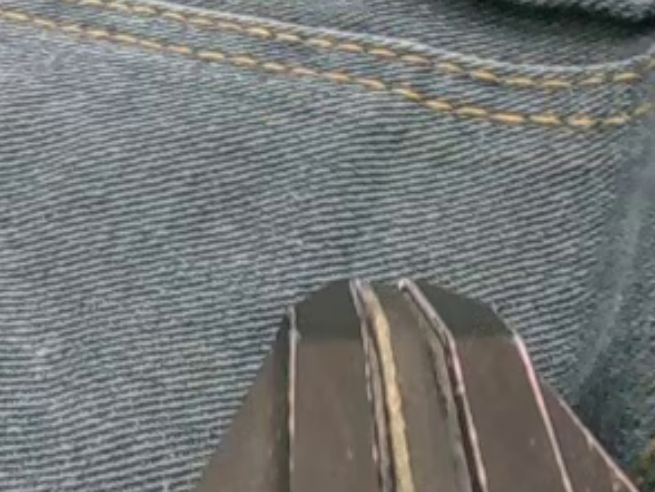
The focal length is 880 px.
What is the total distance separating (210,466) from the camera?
0.063m

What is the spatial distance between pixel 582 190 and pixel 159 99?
0.187 ft

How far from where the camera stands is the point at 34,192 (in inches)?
4.56

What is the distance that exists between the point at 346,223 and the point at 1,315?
1.71 inches

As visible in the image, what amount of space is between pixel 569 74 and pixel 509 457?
65 mm

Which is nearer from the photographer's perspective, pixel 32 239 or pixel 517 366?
pixel 517 366

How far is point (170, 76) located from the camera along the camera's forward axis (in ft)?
0.402

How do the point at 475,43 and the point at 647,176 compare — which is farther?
the point at 475,43

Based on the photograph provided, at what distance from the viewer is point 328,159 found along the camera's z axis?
113 millimetres

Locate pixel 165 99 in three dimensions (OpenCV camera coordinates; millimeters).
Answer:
(-22, -20, 121)

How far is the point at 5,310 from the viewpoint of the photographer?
0.107 meters

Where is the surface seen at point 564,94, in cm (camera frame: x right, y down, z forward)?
(2.9, -1.9, 11.1)

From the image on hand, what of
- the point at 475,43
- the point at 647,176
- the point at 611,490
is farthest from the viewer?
the point at 475,43

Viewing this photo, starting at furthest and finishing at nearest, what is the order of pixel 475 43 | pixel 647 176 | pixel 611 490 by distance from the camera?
pixel 475 43, pixel 647 176, pixel 611 490

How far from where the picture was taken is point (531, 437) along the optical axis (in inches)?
2.47

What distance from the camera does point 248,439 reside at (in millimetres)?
64

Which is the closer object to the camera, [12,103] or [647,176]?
[647,176]

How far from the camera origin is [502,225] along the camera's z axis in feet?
0.343

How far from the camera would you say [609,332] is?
89mm

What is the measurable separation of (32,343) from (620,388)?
2.63 inches

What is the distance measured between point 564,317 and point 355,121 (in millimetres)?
37

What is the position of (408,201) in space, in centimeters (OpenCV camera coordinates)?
(1.0, -0.5, 10.8)
